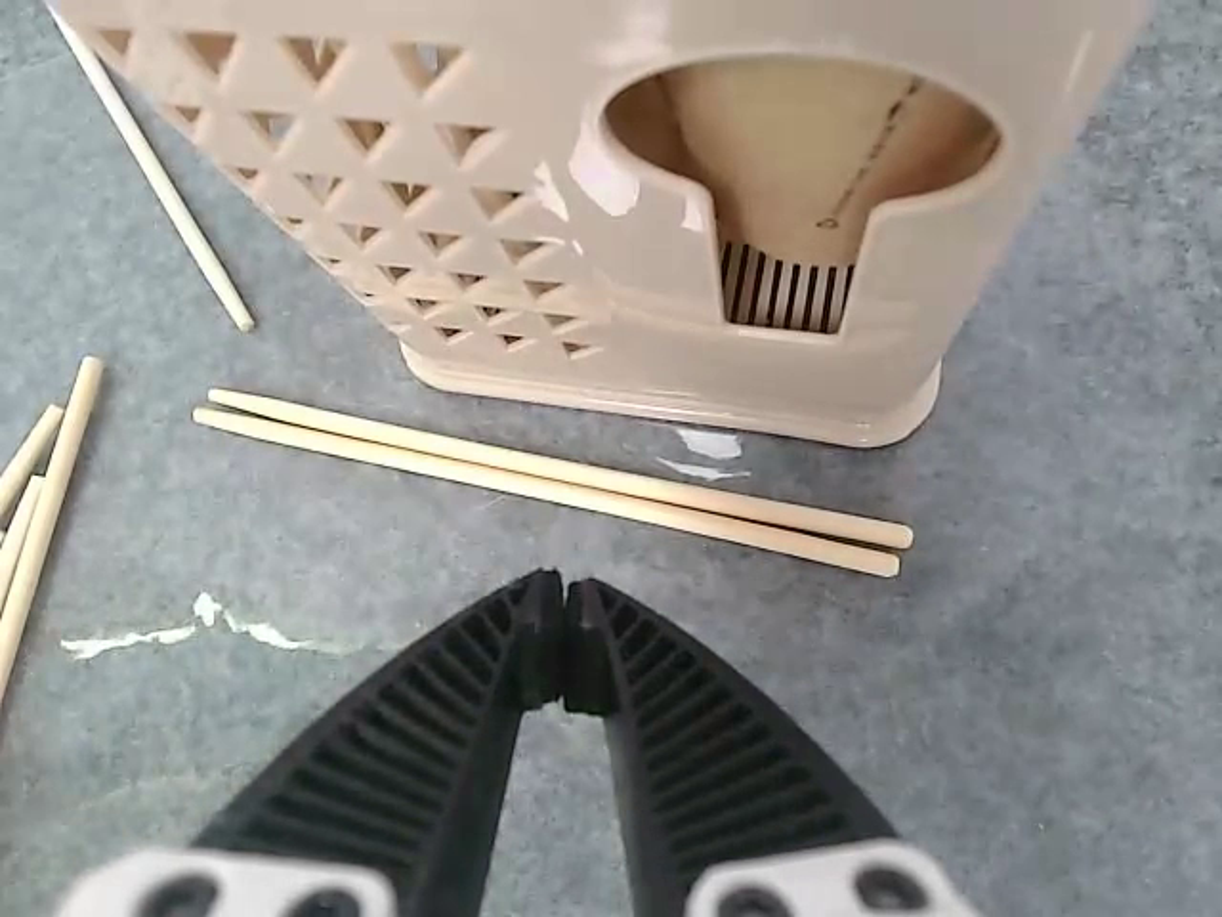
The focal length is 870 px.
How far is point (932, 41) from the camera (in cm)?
9.0
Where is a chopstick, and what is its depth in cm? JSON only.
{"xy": [434, 467], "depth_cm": 23.1}
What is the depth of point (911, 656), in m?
0.20
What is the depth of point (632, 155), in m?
0.12
